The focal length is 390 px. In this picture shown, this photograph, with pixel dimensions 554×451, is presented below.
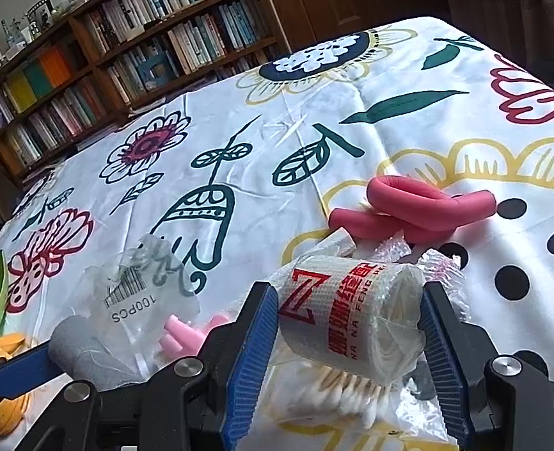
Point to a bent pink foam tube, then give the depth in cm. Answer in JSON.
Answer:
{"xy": [412, 209], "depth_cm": 19.4}

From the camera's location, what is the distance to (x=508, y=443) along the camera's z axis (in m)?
0.053

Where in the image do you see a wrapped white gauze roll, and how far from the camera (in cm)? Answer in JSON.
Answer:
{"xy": [352, 318], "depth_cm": 11.0}

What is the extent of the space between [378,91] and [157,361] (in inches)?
11.83

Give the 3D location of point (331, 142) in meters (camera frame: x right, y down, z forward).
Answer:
(0.044, -0.068, 0.319)

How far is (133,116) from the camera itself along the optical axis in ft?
5.497

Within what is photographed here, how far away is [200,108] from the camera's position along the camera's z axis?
20.14 inches

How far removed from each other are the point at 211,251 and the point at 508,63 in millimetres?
321

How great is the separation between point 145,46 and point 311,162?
5.101 feet

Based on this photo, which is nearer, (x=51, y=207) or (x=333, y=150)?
(x=333, y=150)

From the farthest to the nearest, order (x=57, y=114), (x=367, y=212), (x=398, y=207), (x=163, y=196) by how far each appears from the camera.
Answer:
(x=57, y=114) → (x=163, y=196) → (x=367, y=212) → (x=398, y=207)

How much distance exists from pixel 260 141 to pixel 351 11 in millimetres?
1544

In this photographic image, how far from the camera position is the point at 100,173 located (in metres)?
0.505

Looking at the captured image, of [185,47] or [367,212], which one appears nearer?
[367,212]

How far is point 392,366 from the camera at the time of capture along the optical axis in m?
0.114

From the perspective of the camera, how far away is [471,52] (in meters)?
0.349

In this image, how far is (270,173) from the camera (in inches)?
12.64

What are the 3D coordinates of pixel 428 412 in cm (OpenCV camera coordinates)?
(5.9, 7.9, 14.1)

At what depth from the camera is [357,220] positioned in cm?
22.2
